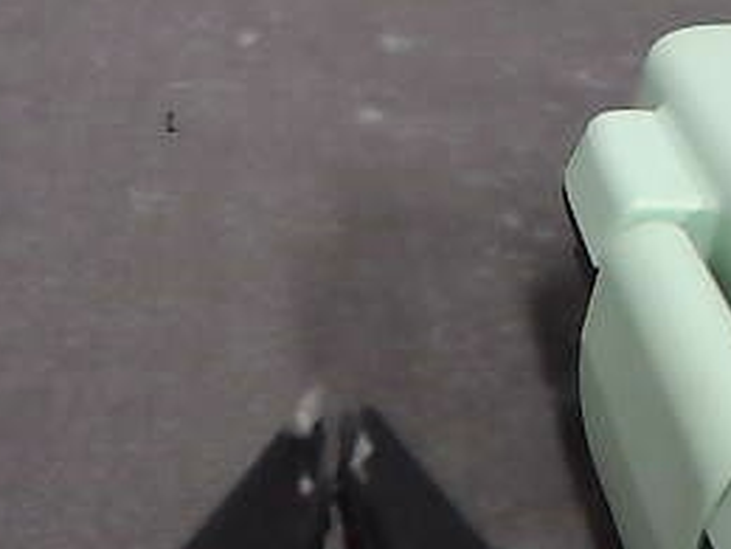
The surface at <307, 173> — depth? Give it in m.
0.437 meters.
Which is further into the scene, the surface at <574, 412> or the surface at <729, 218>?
The surface at <574, 412>.
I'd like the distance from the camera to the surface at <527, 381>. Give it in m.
0.353 meters.
